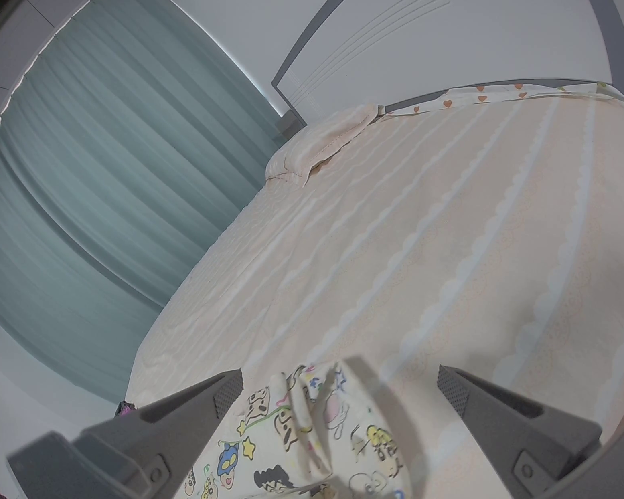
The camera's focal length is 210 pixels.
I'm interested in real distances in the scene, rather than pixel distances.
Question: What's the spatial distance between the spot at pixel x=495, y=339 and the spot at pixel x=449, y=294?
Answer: 57 millimetres.

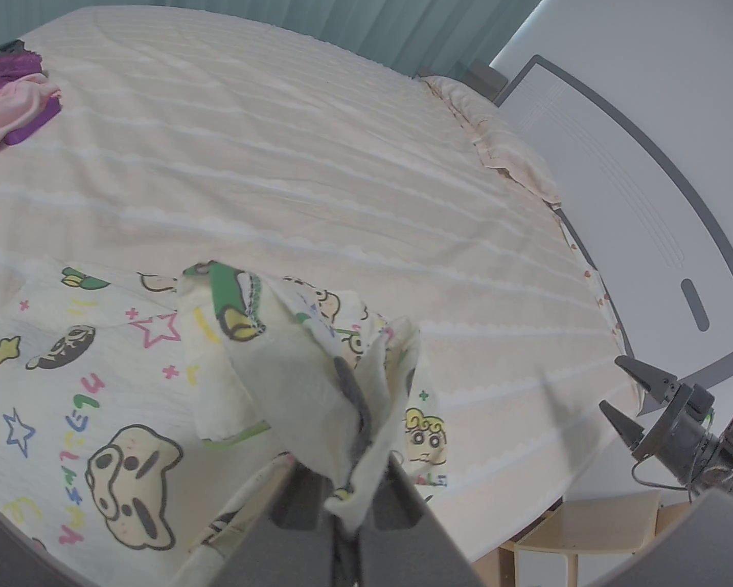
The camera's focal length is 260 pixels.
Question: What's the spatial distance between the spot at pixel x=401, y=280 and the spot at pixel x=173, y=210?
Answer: 243 millimetres.

